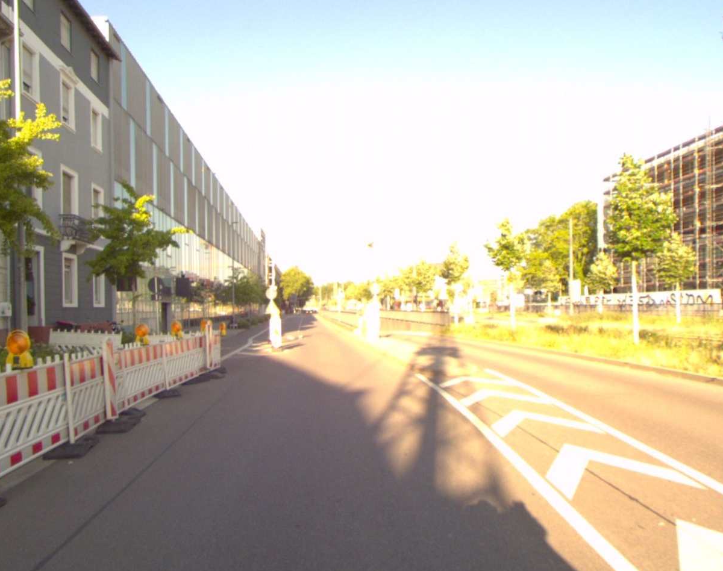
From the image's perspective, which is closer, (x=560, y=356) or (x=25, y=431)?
(x=25, y=431)

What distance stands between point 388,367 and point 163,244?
1083cm

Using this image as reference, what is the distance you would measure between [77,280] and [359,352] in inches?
522

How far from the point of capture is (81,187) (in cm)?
2461

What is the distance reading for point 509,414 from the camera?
8358 mm

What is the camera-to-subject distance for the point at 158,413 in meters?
9.02

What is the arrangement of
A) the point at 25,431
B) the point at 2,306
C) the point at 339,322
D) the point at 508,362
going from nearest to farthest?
the point at 25,431
the point at 508,362
the point at 2,306
the point at 339,322

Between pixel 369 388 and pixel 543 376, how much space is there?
4.12 meters

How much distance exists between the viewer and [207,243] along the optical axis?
188 ft

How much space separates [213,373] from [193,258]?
3865 cm

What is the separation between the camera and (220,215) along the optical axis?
2594 inches

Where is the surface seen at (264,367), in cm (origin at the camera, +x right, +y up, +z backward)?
(-294, -243, -1598)

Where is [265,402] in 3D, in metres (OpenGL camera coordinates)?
(-1.79, -2.14, -9.78)

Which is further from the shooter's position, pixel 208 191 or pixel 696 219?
pixel 696 219

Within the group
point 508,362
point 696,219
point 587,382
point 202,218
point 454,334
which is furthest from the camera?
point 696,219

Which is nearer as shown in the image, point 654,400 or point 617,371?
point 654,400

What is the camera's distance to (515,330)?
88.6ft

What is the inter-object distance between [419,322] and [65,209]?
27.1 meters

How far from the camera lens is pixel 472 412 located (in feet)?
28.1

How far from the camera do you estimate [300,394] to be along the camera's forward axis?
35.1ft

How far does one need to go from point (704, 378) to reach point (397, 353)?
938 cm

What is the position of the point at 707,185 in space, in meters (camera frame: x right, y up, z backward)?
(36.01, 10.37, -60.87)

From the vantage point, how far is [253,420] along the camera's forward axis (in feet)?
27.3
